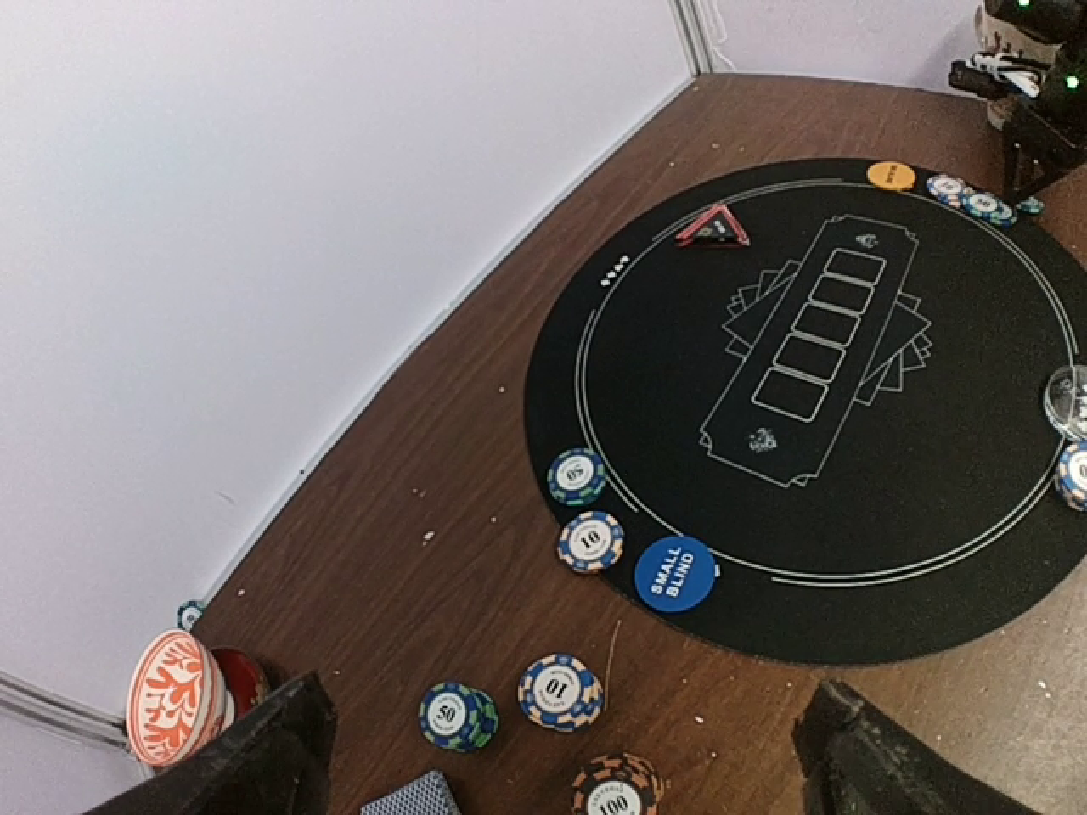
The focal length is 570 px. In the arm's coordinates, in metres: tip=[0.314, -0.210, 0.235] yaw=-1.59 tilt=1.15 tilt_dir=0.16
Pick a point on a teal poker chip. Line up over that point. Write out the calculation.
Teal poker chip: at (574, 474)
Where the gripper would land: (722, 780)
Error right in the image: about -0.074 m
Error up in the image: about 0.202 m
Image right, in the arm's axes = (cos(yaw), sin(yaw)) = (cos(-1.59), sin(-1.59)) = (-0.019, -1.000)
Image up, in the arm's axes = (-sin(yaw), cos(yaw)) = (1.000, -0.019)
Move = error right * image right + error up * image up = -0.074 * (-0.019, -1.000) + 0.202 * (1.000, -0.019) = (0.203, 0.070) m
New position = tip + move = (0.314, -0.210) + (0.203, 0.070) = (0.517, -0.140) m
Distance to move = sqrt(0.203^2 + 0.070^2) = 0.215 m
Lined up to begin with (within 0.02 m)? 0.215 >= 0.02, so no
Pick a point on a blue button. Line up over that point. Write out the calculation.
Blue button: at (676, 567)
Where the gripper would land: (722, 780)
Error right in the image: about -0.013 m
Error up in the image: about 0.126 m
Image right, in the arm's axes = (cos(yaw), sin(yaw)) = (cos(-1.59), sin(-1.59)) = (-0.019, -1.000)
Image up, in the arm's axes = (-sin(yaw), cos(yaw)) = (1.000, -0.019)
Move = error right * image right + error up * image up = -0.013 * (-0.019, -1.000) + 0.126 * (1.000, -0.019) = (0.126, 0.011) m
New position = tip + move = (0.314, -0.210) + (0.126, 0.011) = (0.440, -0.199) m
Distance to move = sqrt(0.126^2 + 0.011^2) = 0.126 m
Lined up to begin with (within 0.02 m)? 0.126 >= 0.02, so no
